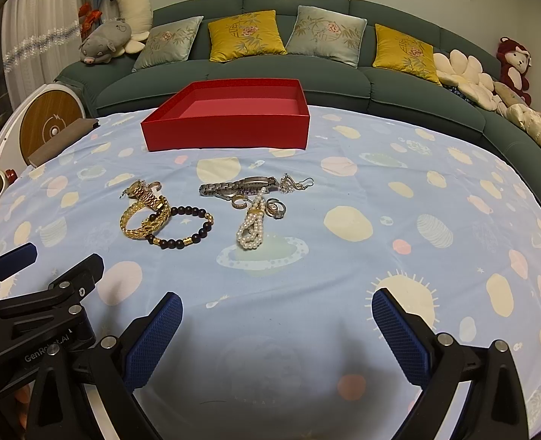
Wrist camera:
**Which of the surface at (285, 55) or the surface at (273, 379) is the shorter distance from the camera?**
The surface at (273, 379).

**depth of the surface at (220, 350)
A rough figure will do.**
0.13 m.

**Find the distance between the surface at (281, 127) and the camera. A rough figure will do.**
0.29 m.

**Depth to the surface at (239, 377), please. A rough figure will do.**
0.12 m.

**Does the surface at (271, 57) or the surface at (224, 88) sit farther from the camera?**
The surface at (271, 57).

